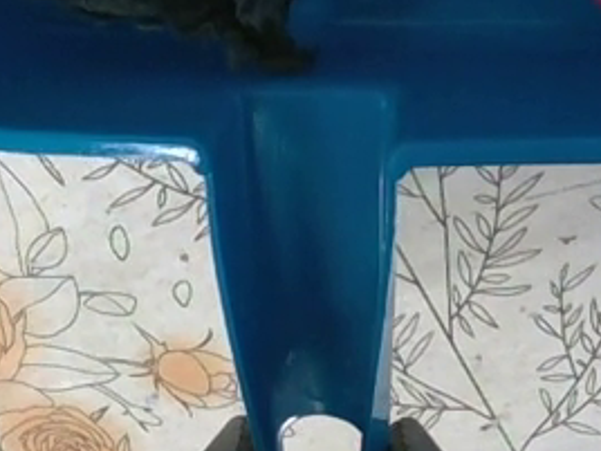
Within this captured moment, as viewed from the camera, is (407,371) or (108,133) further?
(407,371)

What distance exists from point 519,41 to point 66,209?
0.093 metres

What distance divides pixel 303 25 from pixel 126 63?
2.2 cm

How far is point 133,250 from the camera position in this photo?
0.181 m

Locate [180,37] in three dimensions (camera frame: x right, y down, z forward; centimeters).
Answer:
(-1.4, -2.2, 11.6)

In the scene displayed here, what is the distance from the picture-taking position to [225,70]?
11.1 cm

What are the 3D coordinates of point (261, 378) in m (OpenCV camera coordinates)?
(-0.005, 0.019, 0.117)

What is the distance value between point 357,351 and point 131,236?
75 millimetres

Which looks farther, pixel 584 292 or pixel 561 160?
pixel 584 292

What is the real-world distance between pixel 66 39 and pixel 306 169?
0.032 metres

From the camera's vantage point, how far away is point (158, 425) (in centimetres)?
20.7

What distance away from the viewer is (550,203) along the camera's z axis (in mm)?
171

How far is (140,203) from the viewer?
0.175 meters

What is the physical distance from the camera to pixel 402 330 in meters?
0.189

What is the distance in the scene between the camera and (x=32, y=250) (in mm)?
182

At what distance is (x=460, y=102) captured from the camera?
10.7cm

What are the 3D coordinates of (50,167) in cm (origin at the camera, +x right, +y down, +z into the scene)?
(-4.3, -1.0, 17.2)

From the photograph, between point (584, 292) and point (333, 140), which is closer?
point (333, 140)

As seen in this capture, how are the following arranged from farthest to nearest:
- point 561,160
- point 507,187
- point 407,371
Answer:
point 407,371 → point 507,187 → point 561,160

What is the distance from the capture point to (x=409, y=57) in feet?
0.375

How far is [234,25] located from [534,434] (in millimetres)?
133

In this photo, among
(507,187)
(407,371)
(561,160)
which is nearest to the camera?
(561,160)
